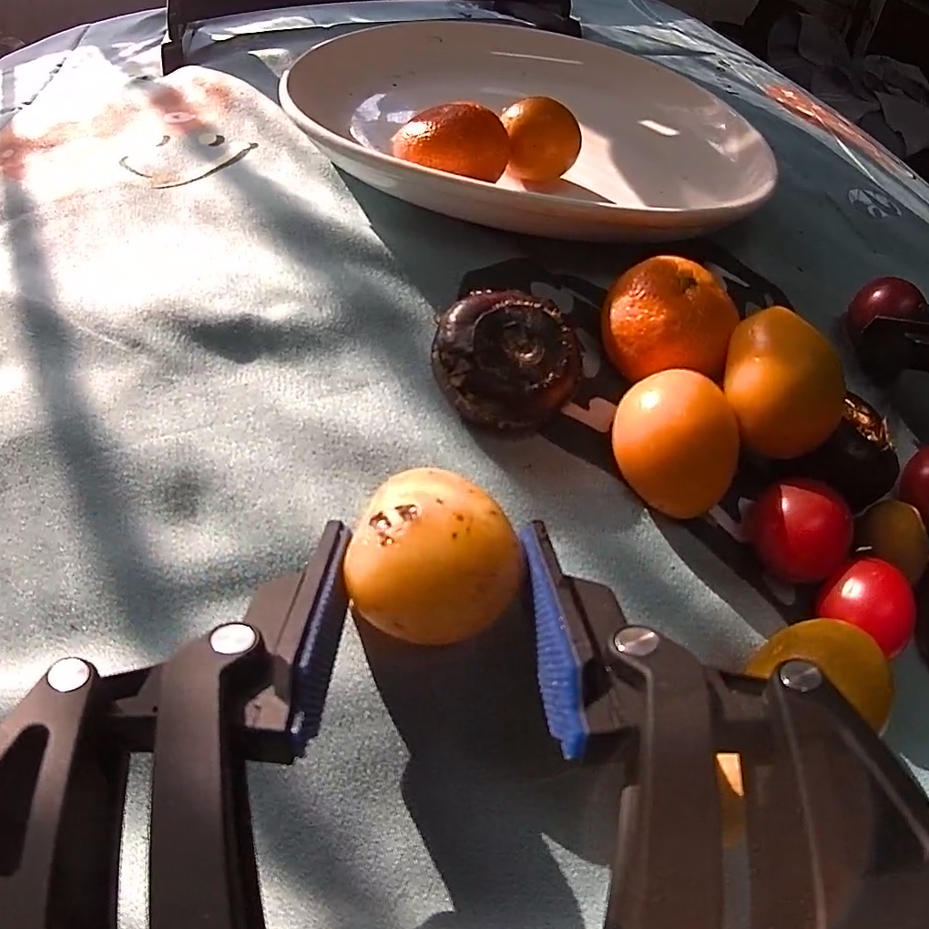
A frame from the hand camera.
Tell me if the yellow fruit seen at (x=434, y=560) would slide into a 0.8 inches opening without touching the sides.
Nope
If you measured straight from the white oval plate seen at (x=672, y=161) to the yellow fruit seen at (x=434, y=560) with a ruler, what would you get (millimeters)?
265 millimeters
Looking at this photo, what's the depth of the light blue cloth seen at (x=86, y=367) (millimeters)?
156 millimeters
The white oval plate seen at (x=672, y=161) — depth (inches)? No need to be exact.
11 inches
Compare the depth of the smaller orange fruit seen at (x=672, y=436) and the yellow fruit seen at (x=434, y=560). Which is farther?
The smaller orange fruit
